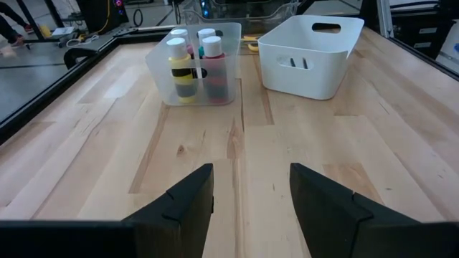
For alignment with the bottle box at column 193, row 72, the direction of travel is left.
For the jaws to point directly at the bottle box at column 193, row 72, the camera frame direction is up.
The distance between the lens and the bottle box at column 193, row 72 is 35.8 cm.
